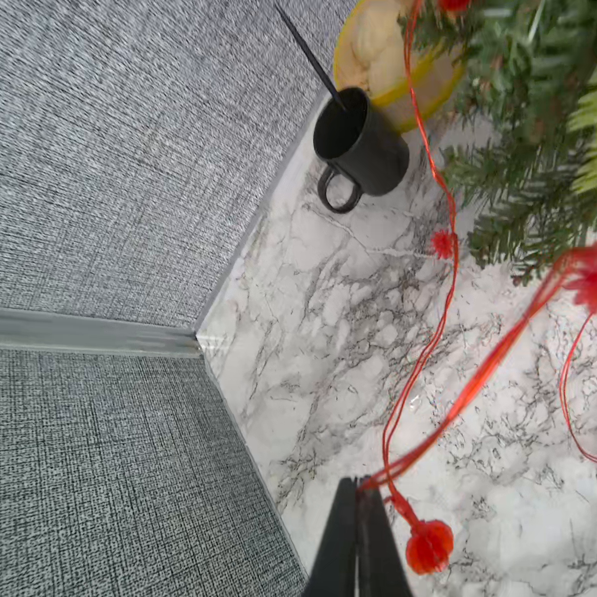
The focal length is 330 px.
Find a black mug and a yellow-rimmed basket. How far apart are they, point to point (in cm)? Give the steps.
Black mug: at (360, 148), depth ≈ 35.5 cm
Yellow-rimmed basket: at (396, 104), depth ≈ 39.0 cm
Offset in the image plane ≈ 7.6 cm
Depth offset = 39.0 - 35.5 = 3.5 cm
Total distance = √(offset in the image plane² + depth offset²) = √(7.6² + 3.5²) = 8.4 cm
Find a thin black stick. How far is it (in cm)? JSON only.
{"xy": [304, 46], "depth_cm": 34.8}
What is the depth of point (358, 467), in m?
0.400
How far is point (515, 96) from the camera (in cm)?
13.0
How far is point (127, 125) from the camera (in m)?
0.459
